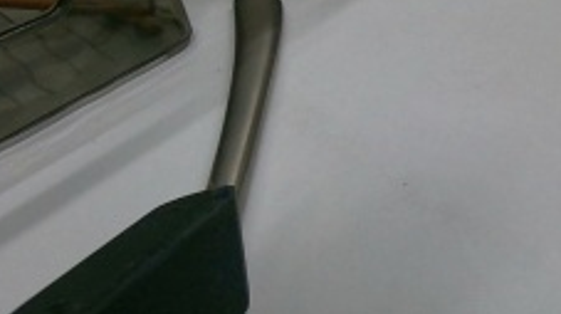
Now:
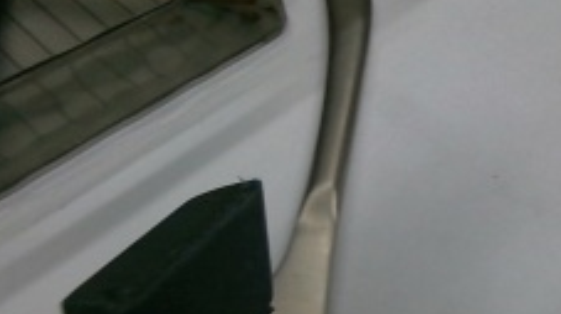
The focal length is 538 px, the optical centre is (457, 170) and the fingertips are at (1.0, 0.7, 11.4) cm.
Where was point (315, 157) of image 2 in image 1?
[212, 172]
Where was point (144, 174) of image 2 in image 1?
[29, 196]
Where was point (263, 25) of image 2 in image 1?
[165, 38]
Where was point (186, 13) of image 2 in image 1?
[76, 26]
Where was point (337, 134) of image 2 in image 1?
[238, 148]
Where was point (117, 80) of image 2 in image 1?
out of view
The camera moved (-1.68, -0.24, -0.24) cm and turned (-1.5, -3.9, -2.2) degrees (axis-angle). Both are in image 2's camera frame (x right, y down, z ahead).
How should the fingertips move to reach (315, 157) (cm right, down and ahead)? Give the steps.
Same point in image 1: (212, 172)
Lens distortion: small
Corrected for the turn = (212, 172) rotated by (1.5, 3.9, 2.2) degrees = (255, 150)
Disparity in x = 255 - 315 = -60 px
Pixels from centre = 255 - 457 = -202 px
Depth = (focal length * move right - pixels from centre * move ahead) / disparity = (538 * (-1.68) - (-202) * (-0.24)) / (-60) = (-903.84 - 48.48) / (-60) = -952.32 / (-60) = 15.9 cm
Right of the camera = (x - centre x) * depth / focal length = (315 - 457) * 15.9 / 538 = -4.2 cm
Down from the camera = (y - centre y) * depth / focal length = (157 - 170) * 15.9 / 538 = -0.4 cm
From the fingertips = (right, down, depth) - fingertips = (-4.2, -0.4, 15.9) - (1.0, 0.7, 11.4) = (-5.2, -1.1, 4.5) cm
Between the fingers? no
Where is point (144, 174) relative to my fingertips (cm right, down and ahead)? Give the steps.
Same point in image 1: (29, 196)
Lens distortion: small
Corrected for the turn = (29, 196) rotated by (1.5, 3.9, 2.2) degrees = (86, 166)
Disparity in x = 86 - 144 = -58 px
Pixels from centre = 86 - 457 = -371 px
Depth = (focal length * move right - pixels from centre * move ahead) / disparity = (538 * (-1.68) - (-371) * (-0.24)) / (-58) = (-903.84 - 89.04) / (-58) = -992.88 / (-58) = 17.1 cm
Right of the camera = (x - centre x) * depth / focal length = (144 - 457) * 17.1 / 538 = -9.9 cm
Down from the camera = (y - centre y) * depth / focal length = (174 - 170) * 17.1 / 538 = 0.1 cm
From the fingertips = (right, down, depth) - fingertips = (-9.9, 0.1, 17.1) - (1.0, 0.7, 11.4) = (-10.9, -0.6, 5.7) cm
Between the fingers? no
